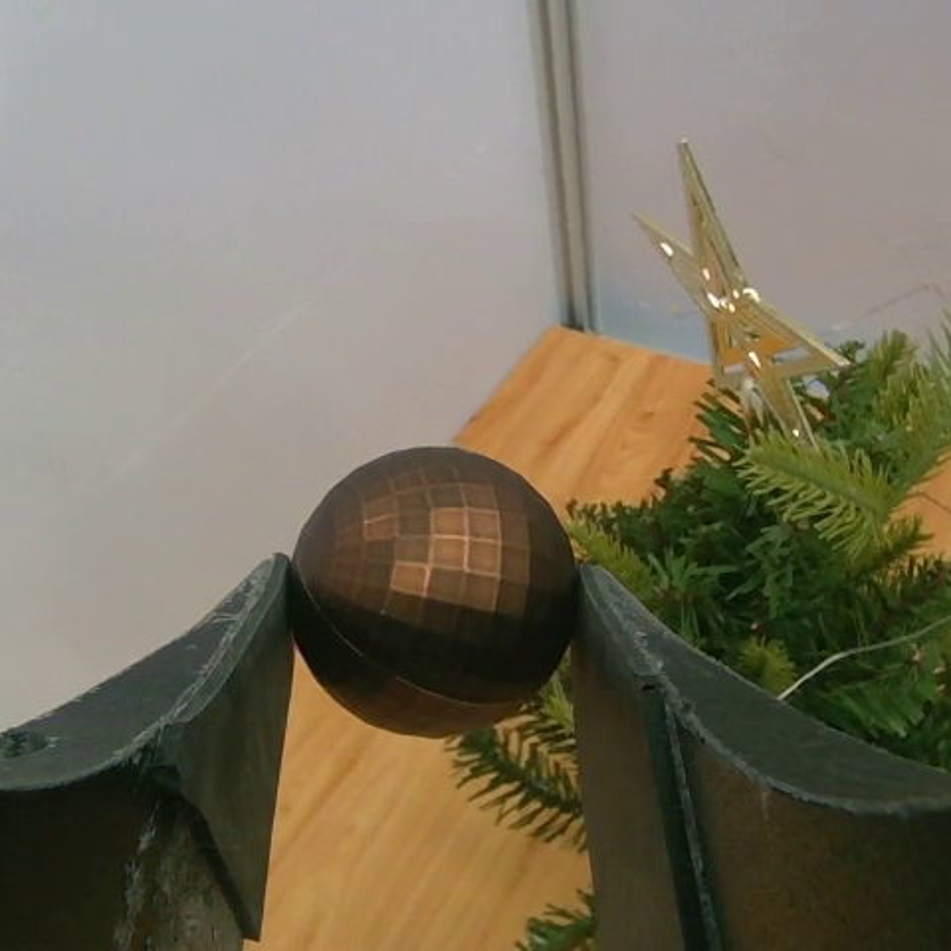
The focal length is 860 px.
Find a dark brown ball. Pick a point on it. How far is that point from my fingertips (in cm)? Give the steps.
Where the fingertips would meet: pixel (435, 584), depth: about 14.9 cm
Dark brown ball: pixel (436, 593), depth: about 12.3 cm
Ahead = object depth - fingertip depth = 12.3 - 14.9 = -2.6 cm
Right of the fingertips: about 0.0 cm
Down from the fingertips: about -0.2 cm
Straight-line distance = sqrt(ahead^2 + right^2 + down^2) = sqrt((-2.6)^2 + 0.0^2 + (-0.2)^2) = 2.6 cm
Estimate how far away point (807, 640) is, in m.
0.239
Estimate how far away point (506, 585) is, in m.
0.126
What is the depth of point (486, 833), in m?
0.569
